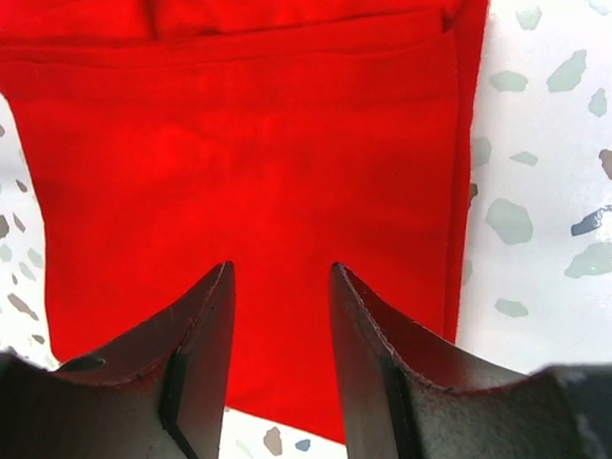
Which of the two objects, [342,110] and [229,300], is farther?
[342,110]

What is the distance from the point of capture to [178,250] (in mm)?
232

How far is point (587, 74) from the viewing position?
151 millimetres

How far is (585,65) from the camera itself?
0.150 meters

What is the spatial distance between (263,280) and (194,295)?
0.105 m

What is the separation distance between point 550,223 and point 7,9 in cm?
25.2

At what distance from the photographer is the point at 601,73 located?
0.490 ft

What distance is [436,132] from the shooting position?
164 mm

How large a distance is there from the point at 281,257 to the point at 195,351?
12.6 cm

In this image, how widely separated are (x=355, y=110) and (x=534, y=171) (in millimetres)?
65

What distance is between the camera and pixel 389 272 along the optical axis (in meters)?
0.191

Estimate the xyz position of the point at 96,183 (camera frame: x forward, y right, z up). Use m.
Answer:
(0.238, -0.107, 0.024)

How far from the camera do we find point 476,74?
16.0 cm

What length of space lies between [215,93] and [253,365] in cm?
13.3

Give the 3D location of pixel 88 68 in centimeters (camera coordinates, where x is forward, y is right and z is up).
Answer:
(20.1, -9.5, 7.0)

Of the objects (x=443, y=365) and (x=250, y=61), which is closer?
(x=443, y=365)

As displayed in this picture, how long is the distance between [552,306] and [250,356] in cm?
13.7

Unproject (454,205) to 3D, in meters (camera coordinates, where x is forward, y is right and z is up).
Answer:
(0.172, 0.053, 0.009)

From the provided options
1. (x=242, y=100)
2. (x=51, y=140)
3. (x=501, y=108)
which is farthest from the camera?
(x=51, y=140)

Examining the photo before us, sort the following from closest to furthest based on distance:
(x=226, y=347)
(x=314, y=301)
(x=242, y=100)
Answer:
(x=226, y=347) → (x=242, y=100) → (x=314, y=301)

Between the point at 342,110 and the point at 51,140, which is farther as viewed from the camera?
the point at 51,140

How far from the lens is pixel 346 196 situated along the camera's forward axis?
0.612 ft

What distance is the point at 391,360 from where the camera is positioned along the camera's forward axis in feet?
0.255
